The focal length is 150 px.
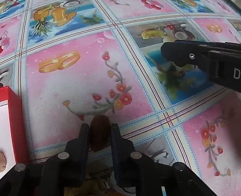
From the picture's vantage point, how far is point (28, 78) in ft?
0.489

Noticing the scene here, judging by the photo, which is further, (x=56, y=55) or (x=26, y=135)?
(x=56, y=55)

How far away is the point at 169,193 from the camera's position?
6.5 centimetres

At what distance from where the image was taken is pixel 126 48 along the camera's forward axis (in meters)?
0.176

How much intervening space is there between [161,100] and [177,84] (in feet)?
0.100

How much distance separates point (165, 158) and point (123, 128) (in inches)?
1.98

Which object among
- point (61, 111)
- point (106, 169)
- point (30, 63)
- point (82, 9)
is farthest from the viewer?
point (82, 9)

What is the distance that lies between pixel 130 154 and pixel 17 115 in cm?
11.2

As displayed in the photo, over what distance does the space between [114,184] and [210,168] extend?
10.0 centimetres

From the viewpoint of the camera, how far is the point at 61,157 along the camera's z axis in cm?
7.2

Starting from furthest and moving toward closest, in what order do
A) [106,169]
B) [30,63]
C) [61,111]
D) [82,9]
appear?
[82,9], [30,63], [61,111], [106,169]

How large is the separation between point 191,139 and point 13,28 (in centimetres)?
32.3

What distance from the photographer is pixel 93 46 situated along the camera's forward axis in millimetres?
174

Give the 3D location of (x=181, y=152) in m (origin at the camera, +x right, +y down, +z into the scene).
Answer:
(0.060, 0.053, 0.125)

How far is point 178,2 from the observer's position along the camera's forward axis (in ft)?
0.839

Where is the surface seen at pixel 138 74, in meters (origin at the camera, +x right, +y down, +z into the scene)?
(0.020, -0.026, 0.160)

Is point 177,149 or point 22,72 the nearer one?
point 177,149

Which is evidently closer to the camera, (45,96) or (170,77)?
(45,96)

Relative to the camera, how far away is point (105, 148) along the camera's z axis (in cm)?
12.3

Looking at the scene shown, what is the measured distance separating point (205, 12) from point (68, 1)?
30.6 centimetres

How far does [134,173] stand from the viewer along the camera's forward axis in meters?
0.071

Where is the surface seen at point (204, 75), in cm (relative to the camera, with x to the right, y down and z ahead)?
(11.2, -2.7, 16.8)

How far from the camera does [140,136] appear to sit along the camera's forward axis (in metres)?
0.131
